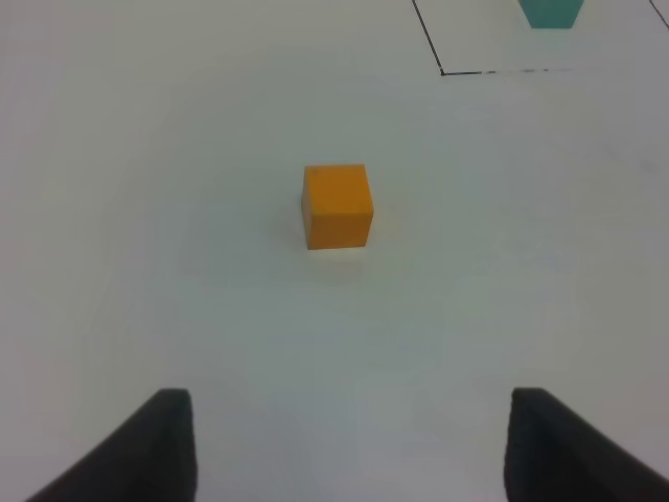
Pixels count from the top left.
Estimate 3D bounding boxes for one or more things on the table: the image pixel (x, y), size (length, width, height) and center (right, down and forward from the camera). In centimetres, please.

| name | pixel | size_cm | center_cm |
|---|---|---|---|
| orange cube | [337, 200] | [4.2, 4.2, 3.7] | [0.0, -2.7, 41.8] |

